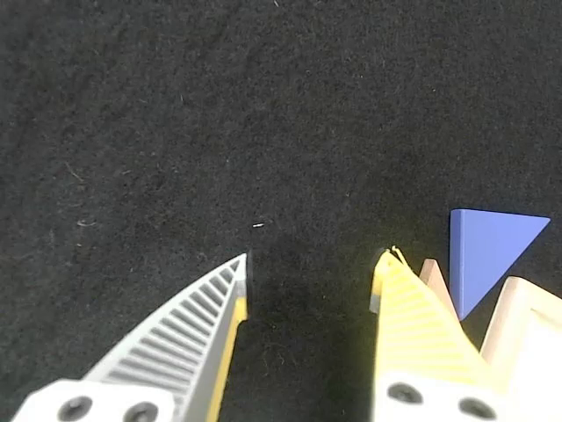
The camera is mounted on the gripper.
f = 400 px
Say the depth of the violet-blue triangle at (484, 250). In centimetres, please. 17.2 cm
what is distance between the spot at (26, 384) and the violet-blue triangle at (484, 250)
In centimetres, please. 18.2 cm
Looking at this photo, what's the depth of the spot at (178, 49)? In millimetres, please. 157 mm
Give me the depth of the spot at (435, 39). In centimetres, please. 18.3 cm
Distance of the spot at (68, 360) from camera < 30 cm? Yes
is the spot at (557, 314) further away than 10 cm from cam Yes
